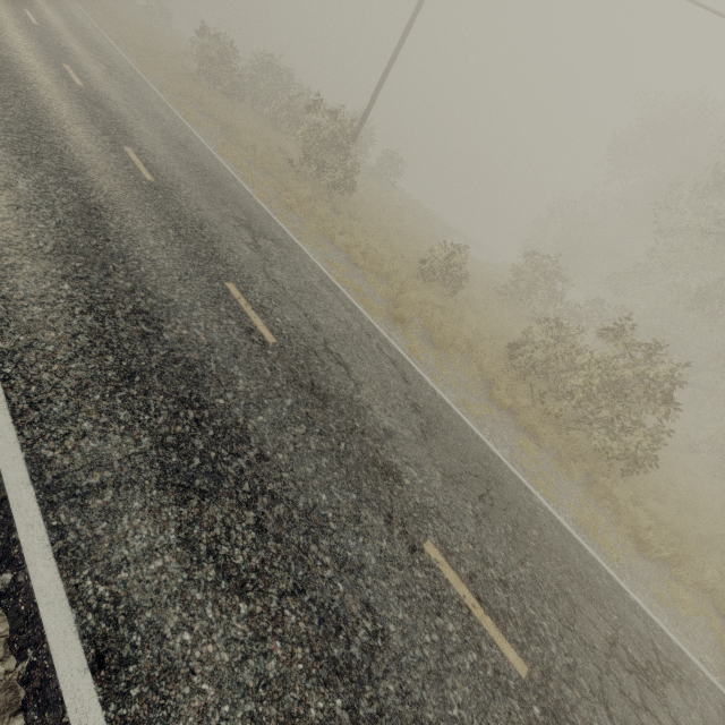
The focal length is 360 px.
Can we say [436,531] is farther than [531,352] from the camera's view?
No

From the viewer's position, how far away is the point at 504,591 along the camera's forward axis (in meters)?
5.05

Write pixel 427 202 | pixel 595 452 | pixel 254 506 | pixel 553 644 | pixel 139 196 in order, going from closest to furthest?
pixel 254 506 < pixel 553 644 < pixel 139 196 < pixel 595 452 < pixel 427 202

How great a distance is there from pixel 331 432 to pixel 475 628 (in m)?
3.08

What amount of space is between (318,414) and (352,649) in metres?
3.04

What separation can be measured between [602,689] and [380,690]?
3.36m

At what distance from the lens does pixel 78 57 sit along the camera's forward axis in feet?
43.2

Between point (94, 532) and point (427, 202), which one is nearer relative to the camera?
point (94, 532)

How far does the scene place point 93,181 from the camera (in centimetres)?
749

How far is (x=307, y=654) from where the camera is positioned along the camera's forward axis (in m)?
3.39

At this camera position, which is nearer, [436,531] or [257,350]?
[436,531]

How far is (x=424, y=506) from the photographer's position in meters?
5.45

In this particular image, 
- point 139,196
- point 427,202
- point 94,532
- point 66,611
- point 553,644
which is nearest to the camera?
point 66,611

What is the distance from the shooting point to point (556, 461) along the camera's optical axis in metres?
9.17

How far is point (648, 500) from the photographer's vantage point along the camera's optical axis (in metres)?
9.80

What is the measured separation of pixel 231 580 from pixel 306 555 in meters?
0.83

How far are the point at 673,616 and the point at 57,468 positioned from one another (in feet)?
34.3

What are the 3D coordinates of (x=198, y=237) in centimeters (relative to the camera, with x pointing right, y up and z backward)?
(-360, 275, -796)

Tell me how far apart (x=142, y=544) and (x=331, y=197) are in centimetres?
1794

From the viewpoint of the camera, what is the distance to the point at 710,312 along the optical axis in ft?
46.1

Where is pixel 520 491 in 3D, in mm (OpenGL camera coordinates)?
(3150, -2563, -7227)

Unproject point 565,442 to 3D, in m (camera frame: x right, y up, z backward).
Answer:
(5.65, -2.22, -10.08)
